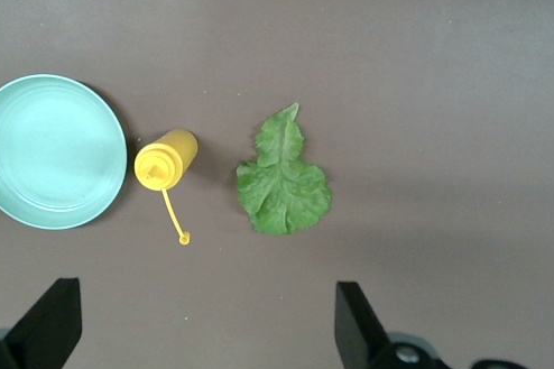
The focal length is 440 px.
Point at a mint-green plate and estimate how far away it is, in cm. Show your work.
Location: (49, 156)
Edges: (48, 75), (48, 228)
Size in the image = 228 - 75 = 153 px
True size ~ 19.6 cm
Depth = focal length * true size / size in the image = 440 * 19.6 / 153 = 56.4 cm
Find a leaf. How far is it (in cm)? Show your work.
Location: (284, 192)
Edges: (260, 130), (298, 229)
Size in the image = sqrt((298 - 260)**2 + (229 - 130)**2) = 106 px
True size ~ 13.9 cm
Depth = focal length * true size / size in the image = 440 * 13.9 / 106 = 57.7 cm
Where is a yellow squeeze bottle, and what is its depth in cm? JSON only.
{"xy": [164, 159], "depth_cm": 41.4}
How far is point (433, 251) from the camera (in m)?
0.576
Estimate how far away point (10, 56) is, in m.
0.552
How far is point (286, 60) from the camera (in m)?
0.545
